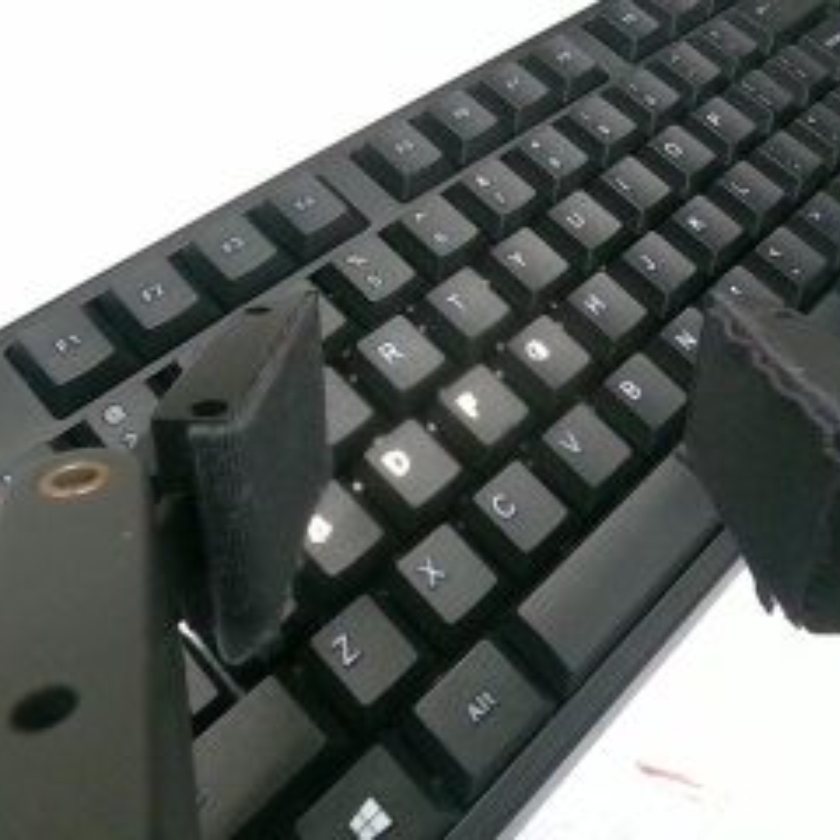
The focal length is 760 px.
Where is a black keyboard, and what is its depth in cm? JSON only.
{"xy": [796, 152], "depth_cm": 19.5}
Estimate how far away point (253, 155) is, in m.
0.198
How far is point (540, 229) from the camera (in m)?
0.174
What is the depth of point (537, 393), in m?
0.153
